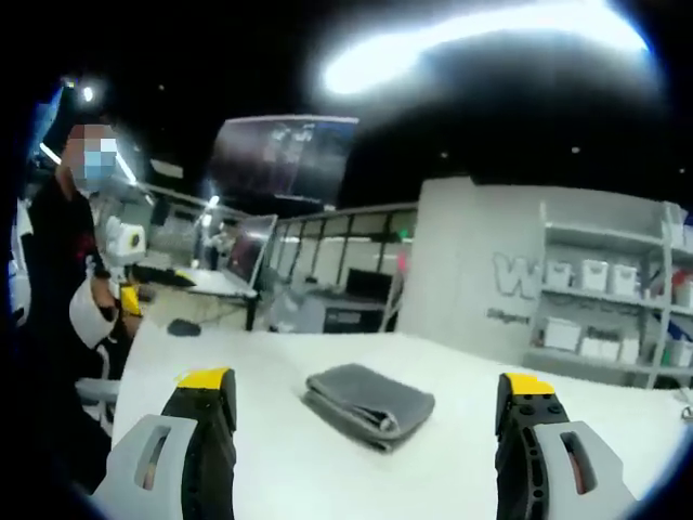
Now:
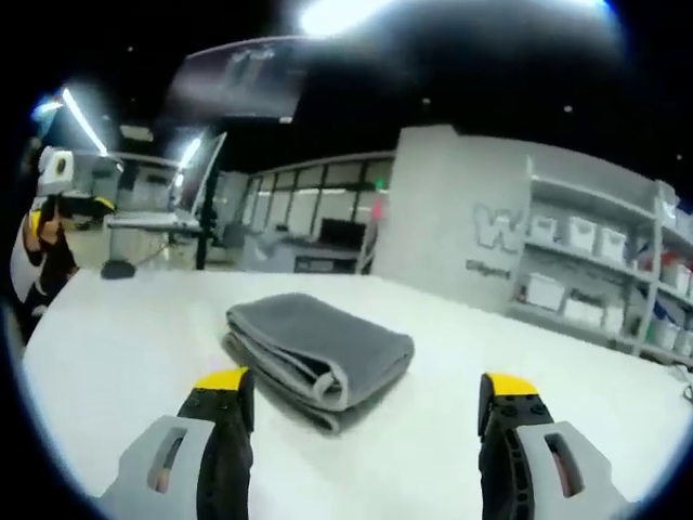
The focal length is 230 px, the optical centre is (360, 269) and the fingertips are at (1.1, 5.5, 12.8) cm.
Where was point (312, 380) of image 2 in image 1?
[377, 423]
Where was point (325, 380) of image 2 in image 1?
[386, 422]
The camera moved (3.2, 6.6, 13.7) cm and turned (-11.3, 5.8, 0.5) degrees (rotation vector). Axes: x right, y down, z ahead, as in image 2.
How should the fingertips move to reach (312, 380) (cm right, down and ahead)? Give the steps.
In image 1: (377, 423)
Lens distortion: too large to triangulate
Estimated depth ≈ 17.2 cm
Right of the camera ≈ -4.0 cm
Down from the camera ≈ 9.2 cm
From the fingertips = (right, down, depth) - fingertips = (-4.0, 9.2, 17.2) - (1.1, 5.5, 12.8) = (-5.1, 3.7, 4.4) cm
Is that point where the fingertips would close? no
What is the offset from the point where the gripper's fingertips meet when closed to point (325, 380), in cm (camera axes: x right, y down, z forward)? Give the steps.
In image 1: (386, 422)
Lens distortion: too large to triangulate
Estimated depth ≈ 14.8 cm
Right of the camera ≈ -2.5 cm
Down from the camera ≈ 7.9 cm
From the fingertips = (right, down, depth) - fingertips = (-2.5, 7.9, 14.8) - (1.1, 5.5, 12.8) = (-3.6, 2.4, 2.0) cm
Is that point where the fingertips would close? no
